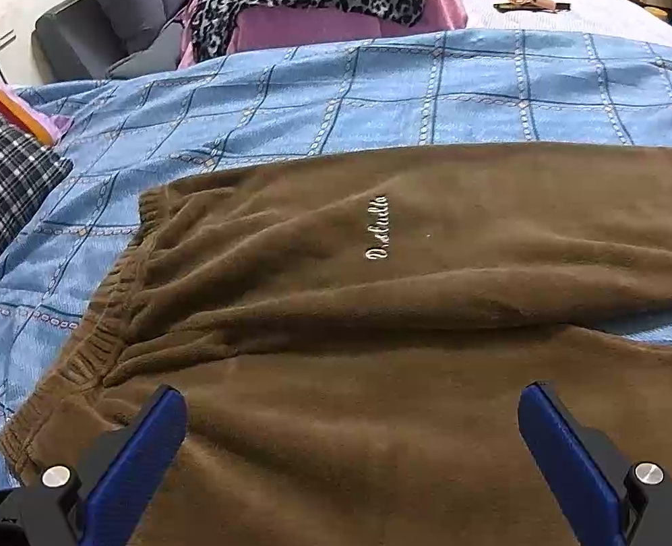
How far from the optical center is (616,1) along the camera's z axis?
4.342 ft

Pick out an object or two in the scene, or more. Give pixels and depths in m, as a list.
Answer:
- blue checked bedspread (492, 93): 0.503 m
- brown pants (424, 363): 0.270 m

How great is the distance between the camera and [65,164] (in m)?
0.585

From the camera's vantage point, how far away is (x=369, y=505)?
206 millimetres

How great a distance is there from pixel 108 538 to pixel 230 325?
9.88 inches

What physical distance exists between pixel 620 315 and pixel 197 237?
1.185 feet

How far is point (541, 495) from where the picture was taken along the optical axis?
0.618 feet

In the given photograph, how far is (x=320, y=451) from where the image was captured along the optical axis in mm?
230

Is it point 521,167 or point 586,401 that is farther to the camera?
point 521,167

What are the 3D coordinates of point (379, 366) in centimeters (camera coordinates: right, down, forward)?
(2.9, 6.3, 27.5)

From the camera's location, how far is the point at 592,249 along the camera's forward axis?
292mm

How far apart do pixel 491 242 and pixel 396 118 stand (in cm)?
25.2

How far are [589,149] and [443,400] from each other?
0.340m

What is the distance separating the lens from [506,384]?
24.8cm

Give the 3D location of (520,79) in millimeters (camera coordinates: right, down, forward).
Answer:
(261, -276, 505)

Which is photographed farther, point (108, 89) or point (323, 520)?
point (108, 89)

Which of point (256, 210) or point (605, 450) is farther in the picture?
point (256, 210)

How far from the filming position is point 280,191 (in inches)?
16.35
